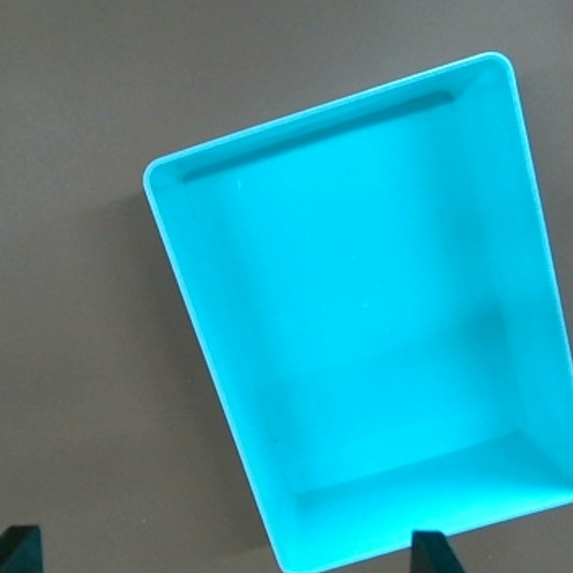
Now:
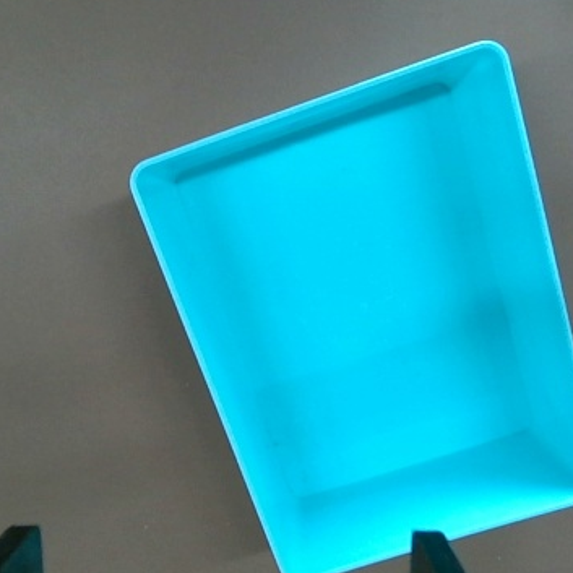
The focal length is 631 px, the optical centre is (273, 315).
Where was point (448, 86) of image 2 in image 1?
[452, 95]
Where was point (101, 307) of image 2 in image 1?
[108, 303]
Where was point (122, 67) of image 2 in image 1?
[135, 68]
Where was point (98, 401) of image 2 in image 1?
[102, 395]
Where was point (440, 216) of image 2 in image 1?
[442, 221]
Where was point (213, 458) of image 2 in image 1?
[214, 453]
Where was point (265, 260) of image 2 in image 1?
[270, 260]
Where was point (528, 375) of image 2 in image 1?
[523, 378]
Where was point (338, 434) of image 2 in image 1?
[337, 432]
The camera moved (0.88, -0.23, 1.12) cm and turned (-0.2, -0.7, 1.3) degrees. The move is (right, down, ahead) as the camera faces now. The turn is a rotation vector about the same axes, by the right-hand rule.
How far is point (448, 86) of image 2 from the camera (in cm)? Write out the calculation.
In image 1: (452, 95)
Lens distortion: small
With the camera's turn undone = (452, 95) rotated by (0.2, 0.7, -1.3) degrees = (455, 88)
Parallax in x = 455 - 448 = 7 px, too small to triangulate
Estimated depth: about 46.0 cm
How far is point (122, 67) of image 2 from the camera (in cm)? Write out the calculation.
In image 1: (135, 68)
Lens distortion: small
With the camera's turn undone = (135, 68) rotated by (0.2, 0.7, -1.3) degrees = (137, 69)
Parallax in x = 137 - 122 = 15 px
Pixels from centre = 137 - 273 = -136 px
Depth = (focal length * move right - pixels from centre * move ahead) / parallax = (631 * 0.88 - (-136) * 1.12) / 15 = (555.28 - (-152.32)) / 15 = 707.6 / 15 = 47.2 cm
